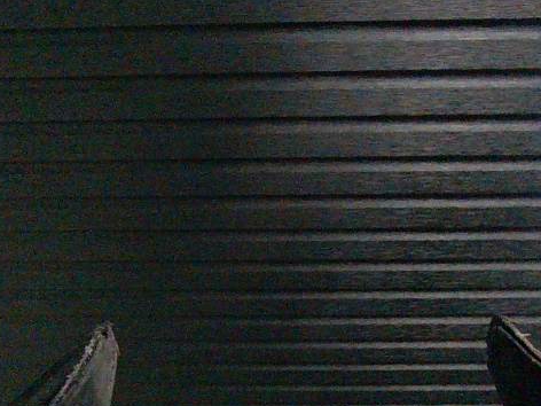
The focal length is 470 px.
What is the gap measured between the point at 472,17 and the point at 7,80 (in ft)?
0.763

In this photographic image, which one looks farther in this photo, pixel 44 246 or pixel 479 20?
pixel 44 246

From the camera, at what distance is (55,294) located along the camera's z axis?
0.295 meters

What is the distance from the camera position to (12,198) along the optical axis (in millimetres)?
266

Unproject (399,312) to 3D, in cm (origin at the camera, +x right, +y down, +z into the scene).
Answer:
(8.6, 7.3, 30.7)

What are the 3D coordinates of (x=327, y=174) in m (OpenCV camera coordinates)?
(0.031, -0.016, 0.260)

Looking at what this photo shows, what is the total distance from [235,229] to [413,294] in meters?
0.124

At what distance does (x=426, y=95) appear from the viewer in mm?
241

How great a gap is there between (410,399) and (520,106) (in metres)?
0.224

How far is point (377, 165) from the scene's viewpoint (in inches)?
10.24

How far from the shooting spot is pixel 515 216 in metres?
0.274

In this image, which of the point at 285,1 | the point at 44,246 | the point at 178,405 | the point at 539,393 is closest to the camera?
the point at 539,393

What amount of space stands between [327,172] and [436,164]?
0.061 m

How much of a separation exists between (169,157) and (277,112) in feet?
0.210

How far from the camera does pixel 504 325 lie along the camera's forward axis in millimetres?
93

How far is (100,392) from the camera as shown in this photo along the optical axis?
0.076 m

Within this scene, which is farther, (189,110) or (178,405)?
(178,405)

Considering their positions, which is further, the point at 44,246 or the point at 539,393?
the point at 44,246

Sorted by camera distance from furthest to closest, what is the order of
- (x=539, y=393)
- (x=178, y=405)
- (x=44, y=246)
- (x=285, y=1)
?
(x=178, y=405) > (x=44, y=246) > (x=285, y=1) > (x=539, y=393)

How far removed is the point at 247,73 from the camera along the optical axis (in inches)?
9.35

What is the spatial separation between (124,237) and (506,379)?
235 millimetres

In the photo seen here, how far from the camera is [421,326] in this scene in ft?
1.024

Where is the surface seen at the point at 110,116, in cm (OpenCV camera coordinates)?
(-8.5, -4.6, 24.4)
